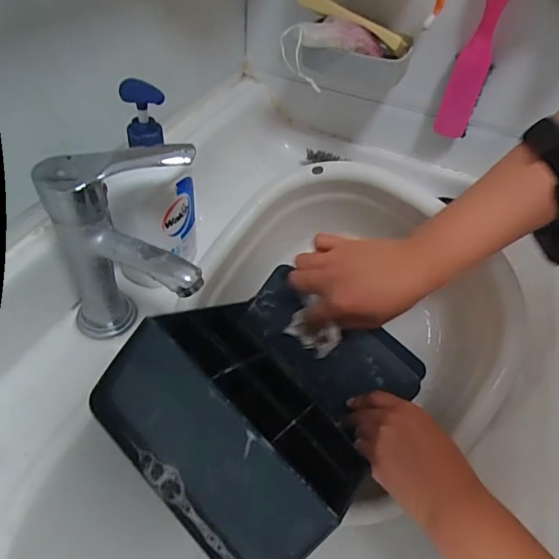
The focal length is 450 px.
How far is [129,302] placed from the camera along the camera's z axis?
1.522 ft

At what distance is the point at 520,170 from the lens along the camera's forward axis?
0.33 metres

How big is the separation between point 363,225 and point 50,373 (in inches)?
14.05

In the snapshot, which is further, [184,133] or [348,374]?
[184,133]

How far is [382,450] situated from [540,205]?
0.21 metres

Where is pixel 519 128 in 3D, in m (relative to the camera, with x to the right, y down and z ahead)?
(0.306, -0.192, 0.572)

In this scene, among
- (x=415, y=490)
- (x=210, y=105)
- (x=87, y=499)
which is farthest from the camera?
(x=210, y=105)

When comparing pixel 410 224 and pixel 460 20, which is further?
pixel 460 20

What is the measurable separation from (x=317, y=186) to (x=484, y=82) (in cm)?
24.6

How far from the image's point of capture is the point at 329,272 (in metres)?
0.39

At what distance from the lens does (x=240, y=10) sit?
591 mm

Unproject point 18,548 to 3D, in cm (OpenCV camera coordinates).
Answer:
(-18.6, 19.2, 32.1)

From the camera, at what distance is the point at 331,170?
479 mm

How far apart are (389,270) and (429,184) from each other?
1.073 feet

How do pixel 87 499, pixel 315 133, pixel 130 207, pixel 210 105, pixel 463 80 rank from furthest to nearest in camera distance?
1. pixel 315 133
2. pixel 210 105
3. pixel 463 80
4. pixel 130 207
5. pixel 87 499

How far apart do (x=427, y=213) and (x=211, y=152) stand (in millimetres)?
297

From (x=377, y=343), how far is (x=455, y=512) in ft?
0.53

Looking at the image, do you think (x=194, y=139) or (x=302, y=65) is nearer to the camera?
(x=302, y=65)

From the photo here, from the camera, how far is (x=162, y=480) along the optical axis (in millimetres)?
308

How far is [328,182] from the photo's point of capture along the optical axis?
1.599 ft

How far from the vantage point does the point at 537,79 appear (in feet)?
1.74

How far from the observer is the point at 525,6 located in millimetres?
474

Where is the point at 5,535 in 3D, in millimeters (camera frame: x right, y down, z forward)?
(-196, 183, 321)
